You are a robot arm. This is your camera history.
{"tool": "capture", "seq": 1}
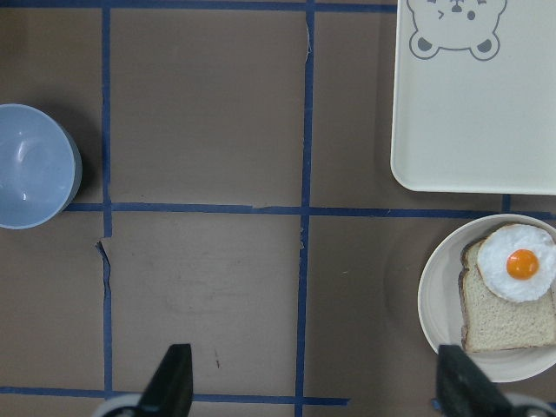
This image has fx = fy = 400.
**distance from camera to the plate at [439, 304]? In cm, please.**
roughly 48.5 centimeters

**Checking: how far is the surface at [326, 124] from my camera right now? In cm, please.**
roughly 47.8 centimeters

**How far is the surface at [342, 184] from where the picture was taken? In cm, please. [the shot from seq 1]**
roughly 48.2 centimeters

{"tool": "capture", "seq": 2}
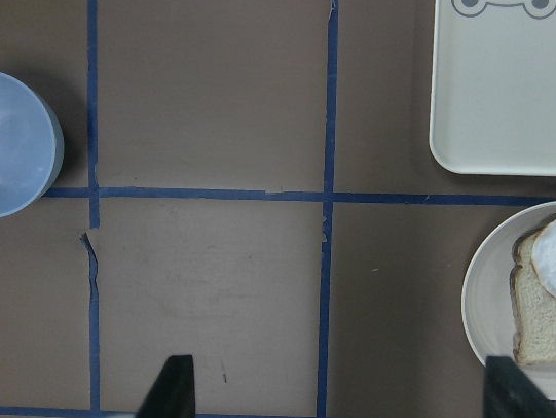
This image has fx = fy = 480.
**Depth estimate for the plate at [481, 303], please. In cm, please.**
roughly 47.7 centimeters

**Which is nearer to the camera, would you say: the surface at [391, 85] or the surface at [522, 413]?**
the surface at [522, 413]

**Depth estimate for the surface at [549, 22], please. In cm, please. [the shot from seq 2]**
roughly 45.2 centimeters

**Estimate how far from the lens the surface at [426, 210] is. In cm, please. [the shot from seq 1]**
roughly 48.3 centimeters

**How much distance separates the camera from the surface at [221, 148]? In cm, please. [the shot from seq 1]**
roughly 48.2 centimeters

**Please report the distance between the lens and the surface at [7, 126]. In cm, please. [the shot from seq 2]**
roughly 49.0 centimeters

